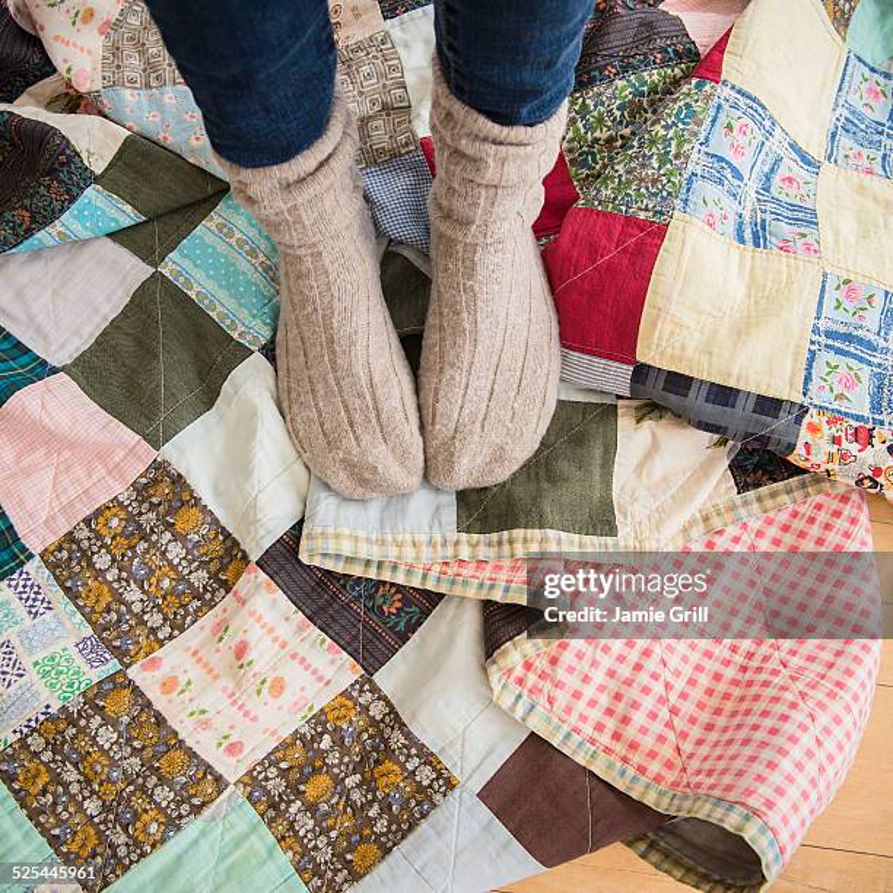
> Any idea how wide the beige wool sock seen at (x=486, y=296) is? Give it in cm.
8.3
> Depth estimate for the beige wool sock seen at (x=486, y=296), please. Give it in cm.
94.5
